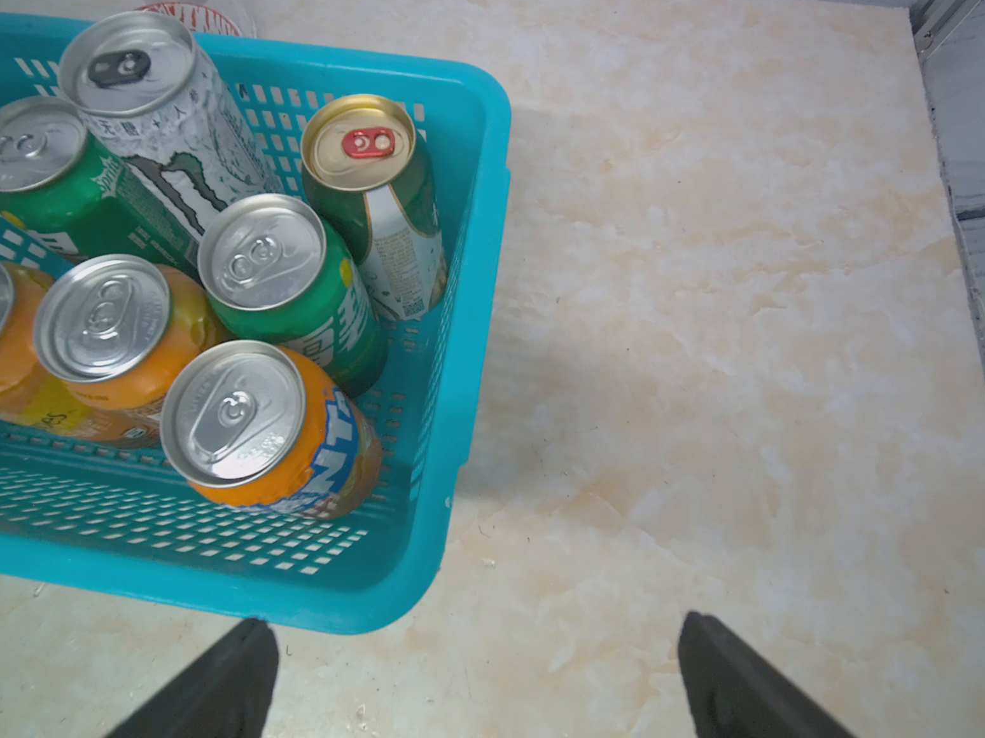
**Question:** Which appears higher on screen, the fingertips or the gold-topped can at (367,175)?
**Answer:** The gold-topped can at (367,175).

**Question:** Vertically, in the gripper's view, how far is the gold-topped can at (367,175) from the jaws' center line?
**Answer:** Up 3.1 in.

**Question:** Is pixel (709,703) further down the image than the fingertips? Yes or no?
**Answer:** Yes.

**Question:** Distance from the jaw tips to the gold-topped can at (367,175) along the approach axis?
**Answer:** 5.8 in.

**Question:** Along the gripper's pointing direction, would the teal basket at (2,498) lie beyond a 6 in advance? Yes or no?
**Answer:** No.

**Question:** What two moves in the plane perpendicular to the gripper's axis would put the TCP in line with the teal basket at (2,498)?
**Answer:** Left 9.2 in and down 2.1 in.

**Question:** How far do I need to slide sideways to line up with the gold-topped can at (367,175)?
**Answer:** Left 2.1 in.

